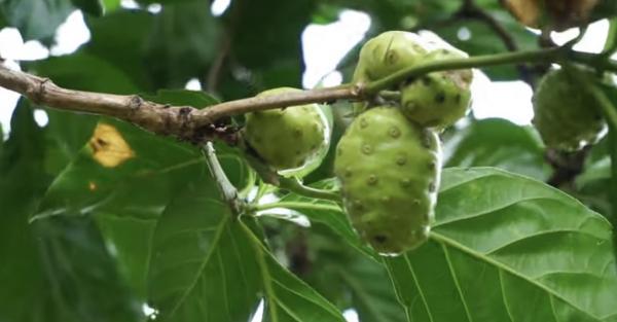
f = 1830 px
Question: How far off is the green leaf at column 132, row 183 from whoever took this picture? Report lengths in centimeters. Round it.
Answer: about 114 centimeters

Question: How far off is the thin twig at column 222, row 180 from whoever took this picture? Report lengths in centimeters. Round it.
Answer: about 101 centimeters

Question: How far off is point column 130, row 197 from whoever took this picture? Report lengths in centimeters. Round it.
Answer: about 115 centimeters

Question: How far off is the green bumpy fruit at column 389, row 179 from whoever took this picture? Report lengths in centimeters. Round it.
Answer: about 85 centimeters

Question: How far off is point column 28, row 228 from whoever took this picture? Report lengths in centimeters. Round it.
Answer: about 125 centimeters

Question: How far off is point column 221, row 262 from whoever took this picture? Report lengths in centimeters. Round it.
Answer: about 108 centimeters

